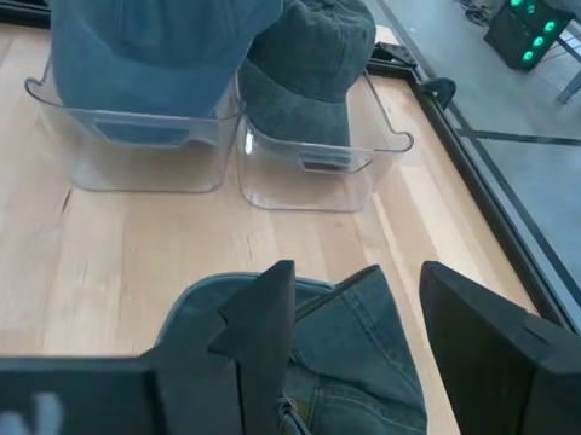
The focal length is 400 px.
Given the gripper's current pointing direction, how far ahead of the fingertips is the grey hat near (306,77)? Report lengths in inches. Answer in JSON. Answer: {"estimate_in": 14.3}
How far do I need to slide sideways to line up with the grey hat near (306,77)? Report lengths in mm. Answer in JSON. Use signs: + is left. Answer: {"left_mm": 29}
